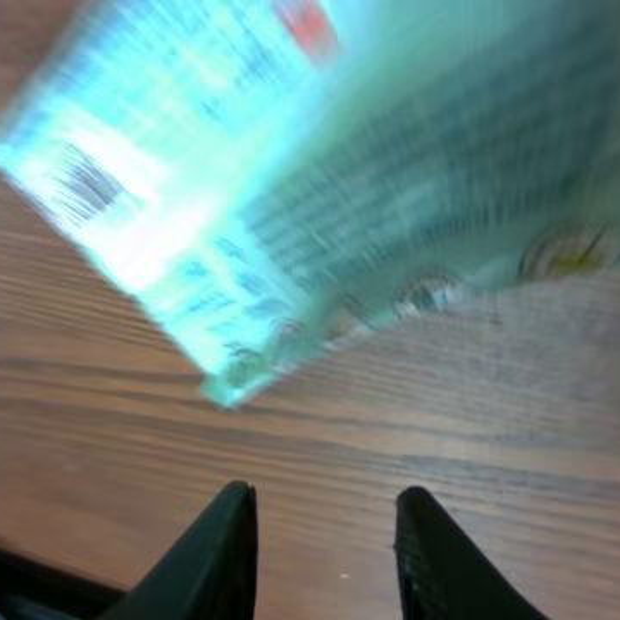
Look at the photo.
Q1. How far should I advance the hand so its fingertips are level with the teal packet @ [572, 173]?
(A) 1.0 cm
(B) 2.2 cm
A1. (B) 2.2 cm

Q2. Determine the left-right offset of the teal packet from the fingertips.
(A) right 4.0 cm
(B) left 4.0 cm
A2. (A) right 4.0 cm

Q3. Looking through the wrist camera, do I go up or down to face the teal packet head-on?
(A) down
(B) up
A3. (B) up

